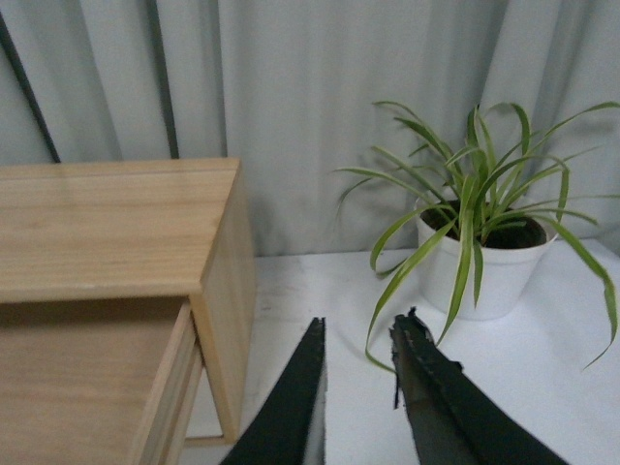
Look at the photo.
Please determine how far apart the potted plant located at x=466, y=193 and the spot at pixel x=453, y=251 are. In inches, please.
Answer:
2.9
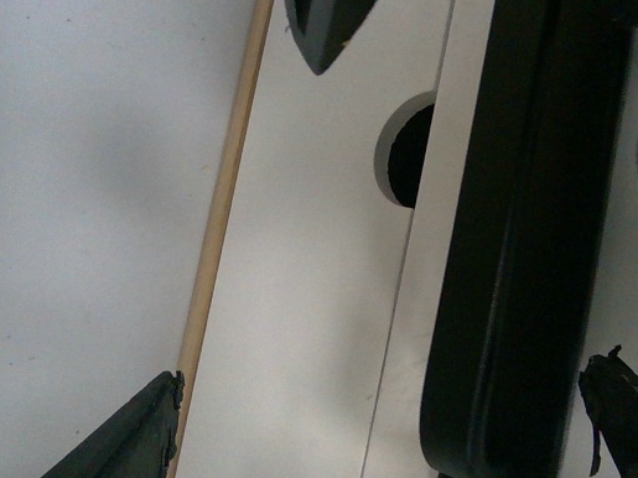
Please determine how far apart the spot at pixel x=260, y=20 and the drawer located at x=631, y=296 are. In inches, please.
Answer:
8.7
